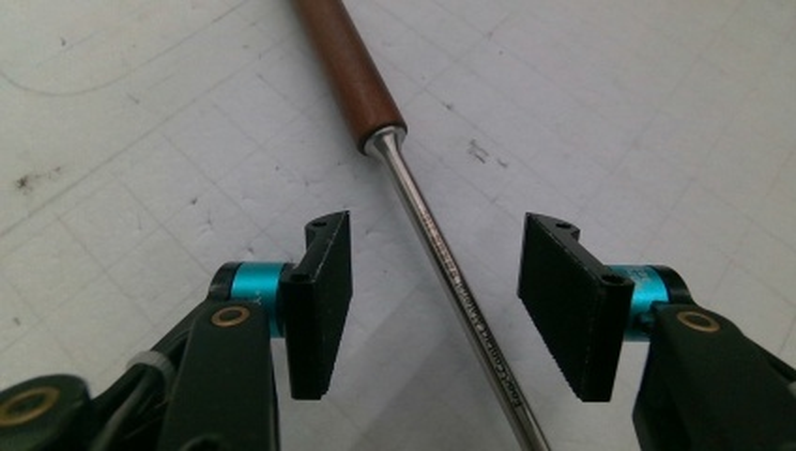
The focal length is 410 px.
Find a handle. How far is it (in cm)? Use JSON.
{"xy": [352, 72], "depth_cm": 12.9}
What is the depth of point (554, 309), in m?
0.083
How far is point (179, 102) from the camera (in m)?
0.141
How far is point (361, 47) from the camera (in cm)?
13.5
